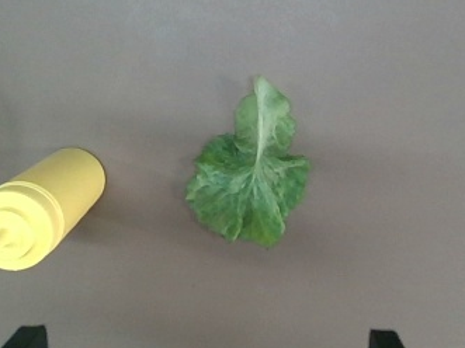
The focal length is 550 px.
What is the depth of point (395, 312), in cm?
59.6
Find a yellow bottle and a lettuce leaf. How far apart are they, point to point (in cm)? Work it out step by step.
Yellow bottle: at (35, 212), depth ~ 39.8 cm
Lettuce leaf: at (252, 174), depth ~ 54.4 cm
Offset across the image ~ 16.1 cm
Depth offset = 54.4 - 39.8 = 14.6 cm
Straight-line distance = sqrt(offset across the image**2 + depth offset**2) = sqrt(16.1**2 + 14.6**2) = 21.7 cm
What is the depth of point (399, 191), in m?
0.571
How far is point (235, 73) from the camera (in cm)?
54.3
